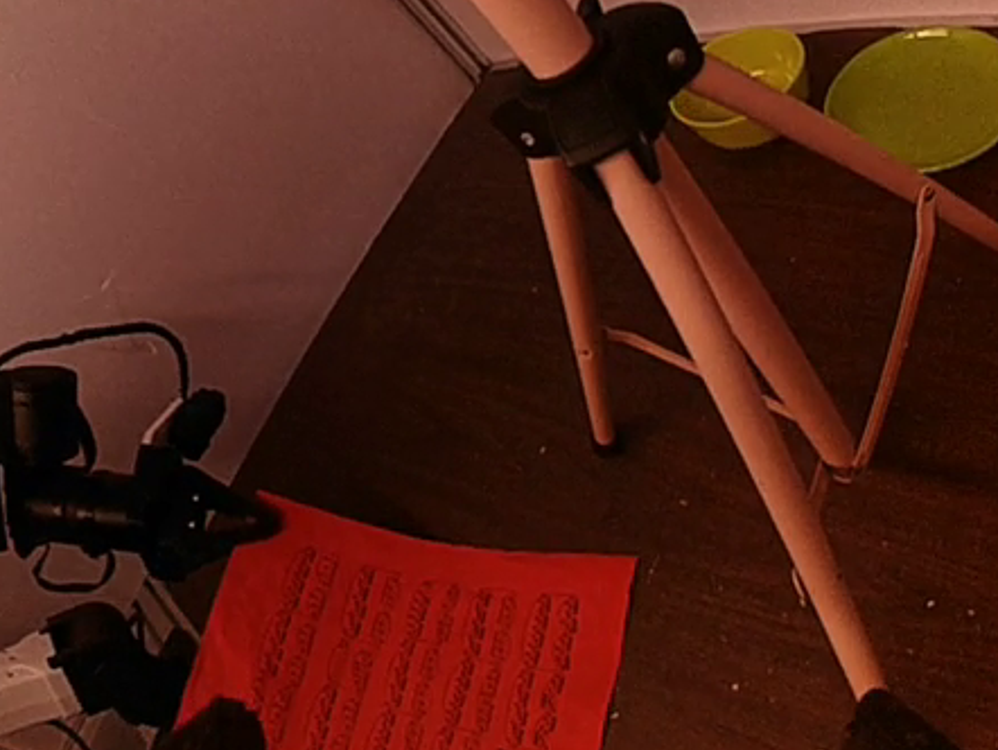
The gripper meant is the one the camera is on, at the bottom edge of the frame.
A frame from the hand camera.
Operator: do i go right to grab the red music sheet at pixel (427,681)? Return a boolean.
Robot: false
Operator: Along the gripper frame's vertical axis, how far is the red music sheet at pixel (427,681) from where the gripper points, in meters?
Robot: down: 0.311 meters
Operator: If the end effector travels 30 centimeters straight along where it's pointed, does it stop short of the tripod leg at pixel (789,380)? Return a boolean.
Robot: false
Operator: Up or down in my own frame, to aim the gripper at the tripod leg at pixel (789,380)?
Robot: down
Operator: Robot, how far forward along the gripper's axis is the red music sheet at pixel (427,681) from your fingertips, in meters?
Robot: 0.277 meters
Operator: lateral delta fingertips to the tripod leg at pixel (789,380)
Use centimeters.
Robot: right: 9.8 centimeters
